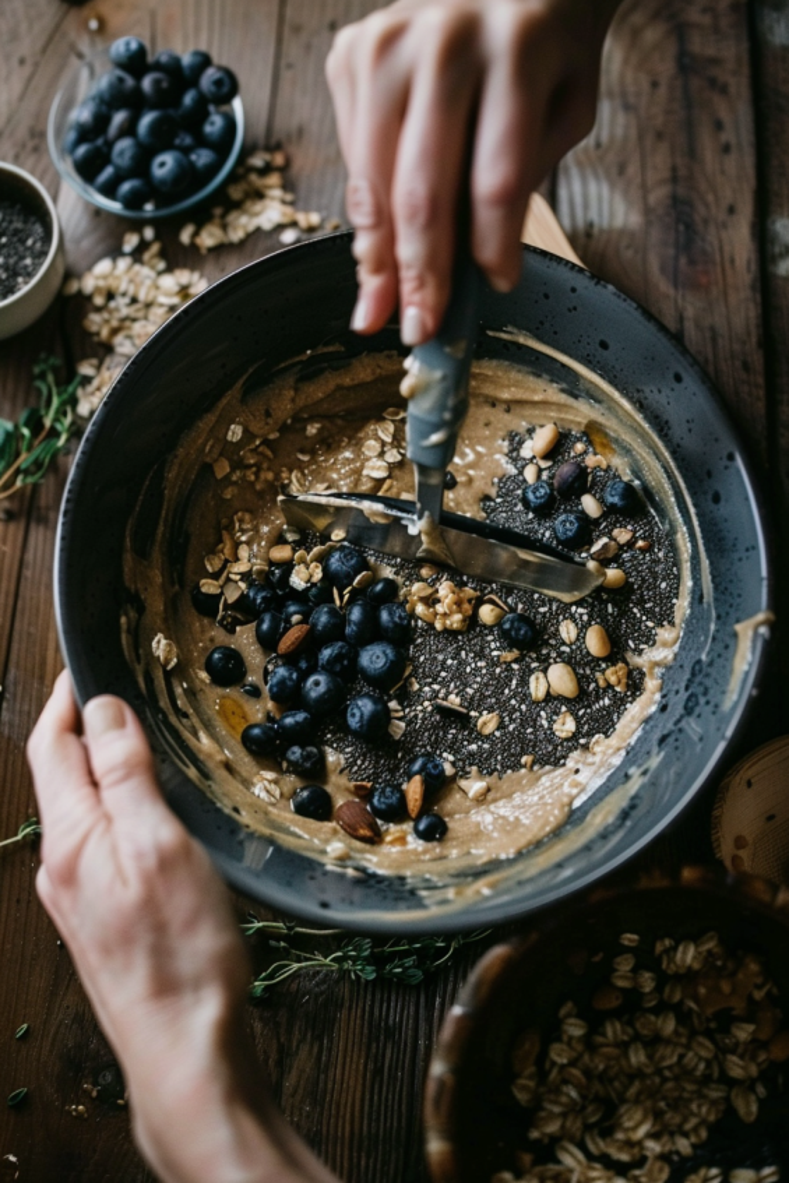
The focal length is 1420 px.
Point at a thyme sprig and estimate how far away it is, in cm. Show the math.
Location: (354, 956)
Edges: (242, 930), (485, 936)
Size in the image = sqrt((485 - 242)^2 + (936 - 930)^2) = 243 px
Actual size: about 9.2 cm
Depth = focal length * actual size / size in the image = 1420 * 9.2 / 243 = 53.8 cm
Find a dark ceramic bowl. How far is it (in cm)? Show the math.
Location: (319, 319)
Edges: (106, 397), (732, 726)
Size in the image = sqrt((732 - 106)^2 + (726 - 397)^2) = 707 px
Actual size: about 25.3 cm
Depth = focal length * actual size / size in the image = 1420 * 25.3 / 707 = 50.8 cm
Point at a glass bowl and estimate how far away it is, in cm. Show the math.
Location: (84, 187)
Edges: (49, 109), (214, 190)
Size in the image = sqrt((214 - 49)^2 + (190 - 109)^2) = 184 px
Actual size: about 8.1 cm
Depth = focal length * actual size / size in the image = 1420 * 8.1 / 184 = 62.5 cm
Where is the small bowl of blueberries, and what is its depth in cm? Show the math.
Location: (147, 129)
Edges: (48, 138), (243, 118)
Size in the image = sqrt((243 - 48)^2 + (138 - 118)^2) = 196 px
Actual size: about 8.5 cm
Depth = focal length * actual size / size in the image = 1420 * 8.5 / 196 = 61.6 cm
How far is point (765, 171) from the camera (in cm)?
61.5
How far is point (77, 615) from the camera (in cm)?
49.0
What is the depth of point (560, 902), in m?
0.46
